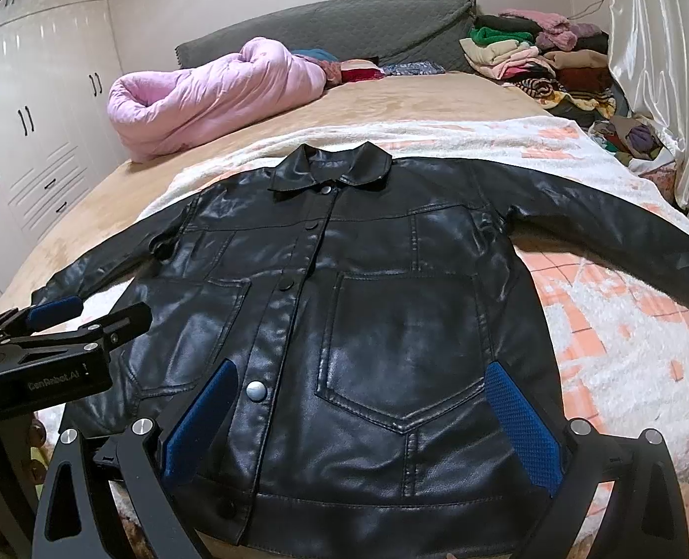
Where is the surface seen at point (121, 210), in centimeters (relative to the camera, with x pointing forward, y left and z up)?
(66.8, 61.9, 18.7)

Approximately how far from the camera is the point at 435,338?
0.23 meters

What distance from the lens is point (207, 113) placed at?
0.89 meters

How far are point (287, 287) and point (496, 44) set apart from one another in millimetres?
1743

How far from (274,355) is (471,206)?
0.28 meters

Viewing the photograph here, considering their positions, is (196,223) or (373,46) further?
(373,46)

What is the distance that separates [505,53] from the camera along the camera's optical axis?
1117 mm

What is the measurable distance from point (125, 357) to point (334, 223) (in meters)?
0.30

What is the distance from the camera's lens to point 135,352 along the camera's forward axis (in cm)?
27.1

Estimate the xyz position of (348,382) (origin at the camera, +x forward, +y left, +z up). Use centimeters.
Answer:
(21.4, -0.3, -7.5)

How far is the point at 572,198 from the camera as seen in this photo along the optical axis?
0.966ft

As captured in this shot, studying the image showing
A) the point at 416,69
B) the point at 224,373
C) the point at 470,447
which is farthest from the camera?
the point at 416,69

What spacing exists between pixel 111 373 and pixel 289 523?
0.25 metres

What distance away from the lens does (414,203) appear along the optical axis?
0.38 metres

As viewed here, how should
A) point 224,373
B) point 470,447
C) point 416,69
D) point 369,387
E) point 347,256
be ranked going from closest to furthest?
point 224,373 → point 470,447 → point 369,387 → point 347,256 → point 416,69

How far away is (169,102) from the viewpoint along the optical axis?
0.80m

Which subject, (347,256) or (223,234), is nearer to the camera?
(347,256)

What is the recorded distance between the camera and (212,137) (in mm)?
951

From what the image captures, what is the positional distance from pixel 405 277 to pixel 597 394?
212 mm

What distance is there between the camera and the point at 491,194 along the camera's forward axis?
0.35m

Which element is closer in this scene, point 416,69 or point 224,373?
point 224,373

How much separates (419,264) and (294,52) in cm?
146.8

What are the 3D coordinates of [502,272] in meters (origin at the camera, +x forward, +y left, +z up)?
(0.265, -0.150, 0.007)
